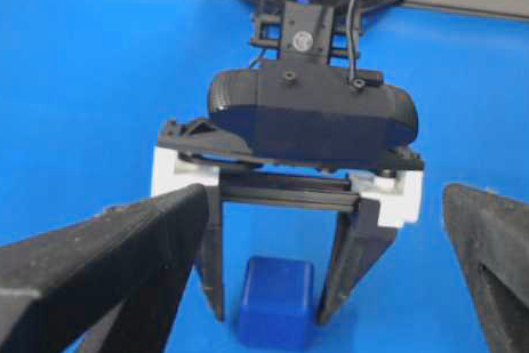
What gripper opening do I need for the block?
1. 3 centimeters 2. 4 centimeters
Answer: 2. 4 centimeters
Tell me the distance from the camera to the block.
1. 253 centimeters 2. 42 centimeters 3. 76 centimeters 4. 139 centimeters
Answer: 2. 42 centimeters
